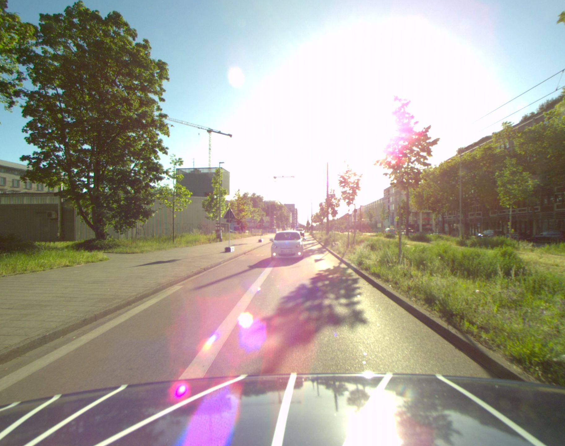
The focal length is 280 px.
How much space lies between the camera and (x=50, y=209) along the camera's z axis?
24.0 metres

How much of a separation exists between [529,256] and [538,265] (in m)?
4.24

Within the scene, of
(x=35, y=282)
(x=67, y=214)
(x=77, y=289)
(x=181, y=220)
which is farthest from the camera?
(x=181, y=220)

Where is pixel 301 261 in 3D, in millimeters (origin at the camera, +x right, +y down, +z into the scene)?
(988, 1944, 14031)

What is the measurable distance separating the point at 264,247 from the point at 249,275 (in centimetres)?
1569

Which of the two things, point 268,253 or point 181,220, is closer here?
point 268,253

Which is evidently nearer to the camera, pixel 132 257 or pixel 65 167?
pixel 132 257

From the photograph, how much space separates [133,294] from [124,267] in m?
5.27

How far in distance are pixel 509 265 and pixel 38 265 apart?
15.0 meters

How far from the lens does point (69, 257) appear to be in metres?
12.5

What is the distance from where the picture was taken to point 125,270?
35.9 ft

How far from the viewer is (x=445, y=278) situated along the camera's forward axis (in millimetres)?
7567

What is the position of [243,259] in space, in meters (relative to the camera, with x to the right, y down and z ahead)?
(-2.15, 2.10, 16.11)

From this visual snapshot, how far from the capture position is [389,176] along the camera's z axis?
9.49 meters

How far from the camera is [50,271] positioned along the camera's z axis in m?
10.4

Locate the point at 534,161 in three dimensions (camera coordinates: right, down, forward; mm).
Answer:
(33897, -8152, 36795)

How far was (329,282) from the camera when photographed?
27.5 feet

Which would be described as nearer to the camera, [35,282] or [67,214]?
[35,282]

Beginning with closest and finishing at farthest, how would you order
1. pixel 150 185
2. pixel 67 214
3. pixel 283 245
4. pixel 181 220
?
pixel 283 245
pixel 150 185
pixel 67 214
pixel 181 220

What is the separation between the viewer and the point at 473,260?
26.8 feet

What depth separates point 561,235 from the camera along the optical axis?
100ft

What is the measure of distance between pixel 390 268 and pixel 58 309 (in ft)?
28.1

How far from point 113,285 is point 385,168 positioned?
916 cm
